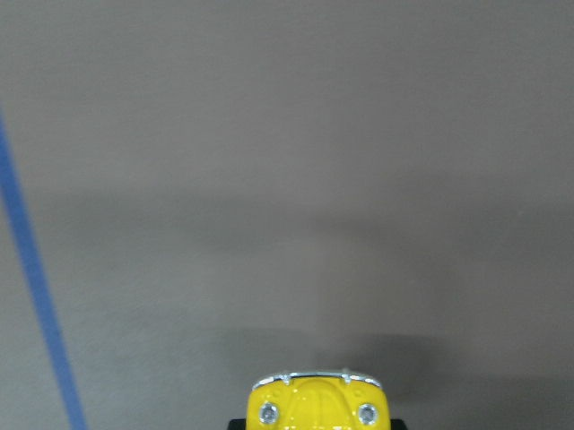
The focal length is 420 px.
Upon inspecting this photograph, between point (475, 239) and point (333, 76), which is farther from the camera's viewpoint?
point (475, 239)

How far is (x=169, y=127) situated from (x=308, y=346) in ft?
0.39

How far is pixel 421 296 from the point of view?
0.19 meters

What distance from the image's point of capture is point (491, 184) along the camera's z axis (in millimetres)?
166

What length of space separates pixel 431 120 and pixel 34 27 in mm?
152

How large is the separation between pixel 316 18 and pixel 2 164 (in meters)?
0.14

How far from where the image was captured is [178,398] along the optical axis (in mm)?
221

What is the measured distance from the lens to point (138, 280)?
19.2 cm

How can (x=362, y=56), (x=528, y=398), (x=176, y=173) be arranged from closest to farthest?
(x=362, y=56)
(x=176, y=173)
(x=528, y=398)

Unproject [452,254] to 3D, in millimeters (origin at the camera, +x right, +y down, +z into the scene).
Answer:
(71, 16, 179)

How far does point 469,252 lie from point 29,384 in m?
0.23

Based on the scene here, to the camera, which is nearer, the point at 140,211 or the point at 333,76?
the point at 333,76

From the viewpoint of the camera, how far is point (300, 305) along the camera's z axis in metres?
0.19

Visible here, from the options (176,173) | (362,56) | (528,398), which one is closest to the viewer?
(362,56)

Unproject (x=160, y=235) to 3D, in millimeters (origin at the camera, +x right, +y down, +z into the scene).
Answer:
(-55, 8, 182)

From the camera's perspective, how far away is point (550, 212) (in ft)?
0.56

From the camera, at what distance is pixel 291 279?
0.615 feet

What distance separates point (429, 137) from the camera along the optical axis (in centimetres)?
16.0

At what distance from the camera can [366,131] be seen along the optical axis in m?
0.16

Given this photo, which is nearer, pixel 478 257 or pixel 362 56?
pixel 362 56

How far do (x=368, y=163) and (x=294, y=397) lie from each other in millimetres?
91

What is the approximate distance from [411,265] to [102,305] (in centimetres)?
14.6

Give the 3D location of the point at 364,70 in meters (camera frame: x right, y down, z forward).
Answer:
(0.028, -0.054, 0.152)
